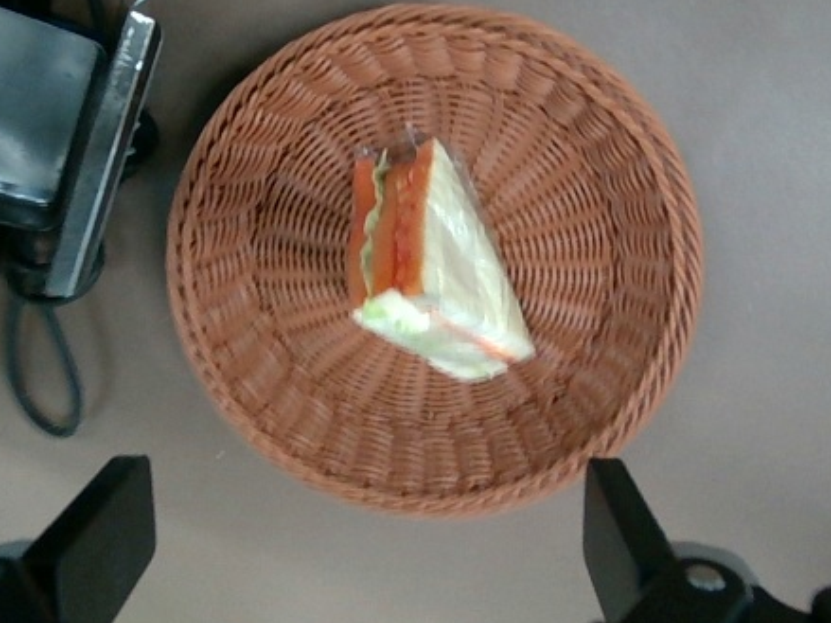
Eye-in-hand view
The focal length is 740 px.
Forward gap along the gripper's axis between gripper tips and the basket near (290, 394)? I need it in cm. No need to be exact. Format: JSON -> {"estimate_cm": 28}
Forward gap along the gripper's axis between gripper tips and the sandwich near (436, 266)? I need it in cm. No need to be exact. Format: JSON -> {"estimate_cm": 18}
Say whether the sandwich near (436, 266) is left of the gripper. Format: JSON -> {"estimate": false}
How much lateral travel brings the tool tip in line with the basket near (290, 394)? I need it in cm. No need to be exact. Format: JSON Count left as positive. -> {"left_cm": 7}
